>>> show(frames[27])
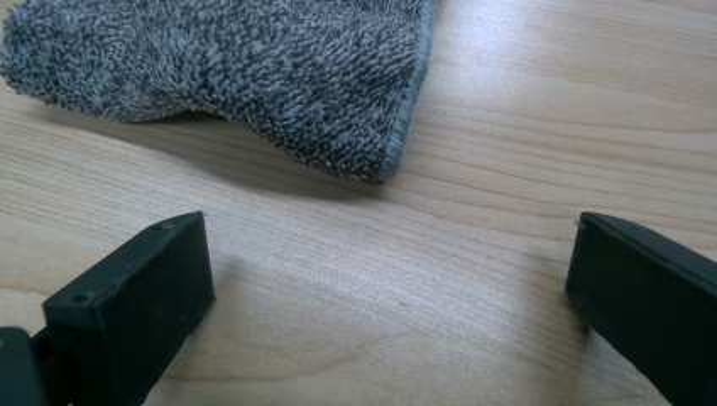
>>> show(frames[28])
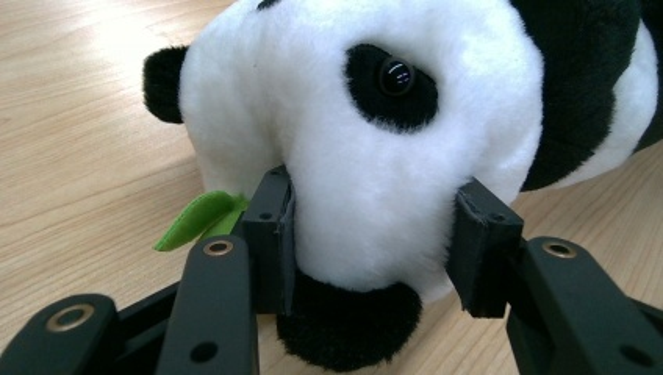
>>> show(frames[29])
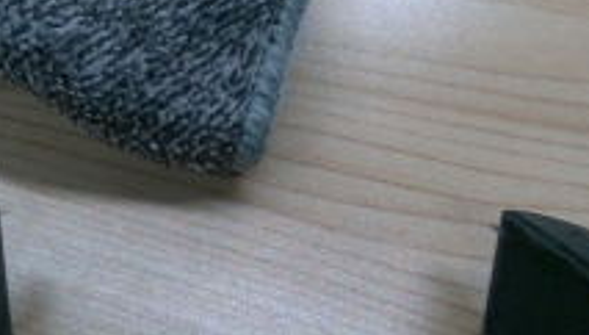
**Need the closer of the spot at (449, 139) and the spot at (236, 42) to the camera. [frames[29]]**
Going with the spot at (236, 42).

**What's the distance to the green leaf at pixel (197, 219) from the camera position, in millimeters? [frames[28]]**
Somewhere near 107 mm.

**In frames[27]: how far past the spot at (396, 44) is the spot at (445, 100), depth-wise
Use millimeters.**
That's about 22 mm.

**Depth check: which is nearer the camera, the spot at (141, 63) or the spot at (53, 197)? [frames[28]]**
That's the spot at (53, 197).

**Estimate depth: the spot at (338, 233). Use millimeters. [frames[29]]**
About 113 mm from the camera.

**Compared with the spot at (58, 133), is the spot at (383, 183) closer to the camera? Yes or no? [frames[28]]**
yes

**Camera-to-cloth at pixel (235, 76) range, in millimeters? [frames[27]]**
Around 89 mm.

